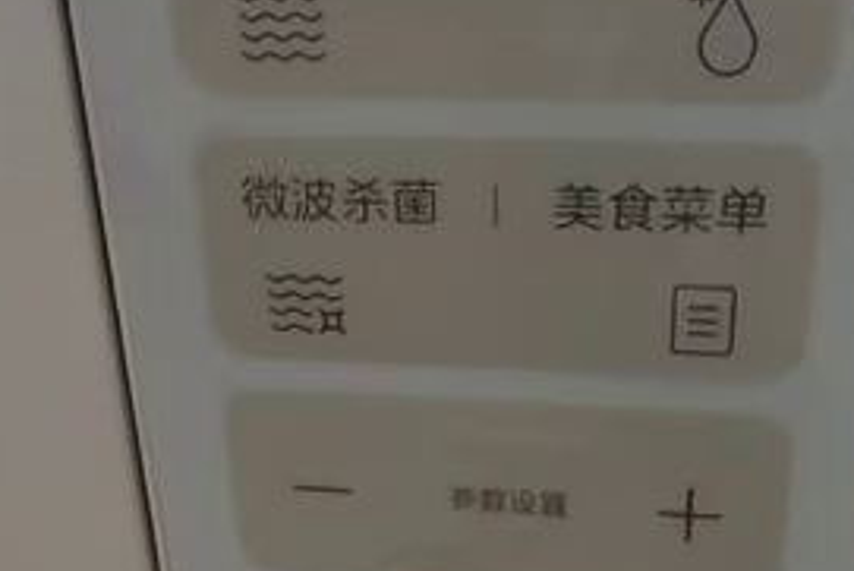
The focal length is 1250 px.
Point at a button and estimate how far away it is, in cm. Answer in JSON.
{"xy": [606, 506], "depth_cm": 12.8}
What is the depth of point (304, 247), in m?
0.120
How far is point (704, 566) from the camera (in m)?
0.130
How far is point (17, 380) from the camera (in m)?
0.135
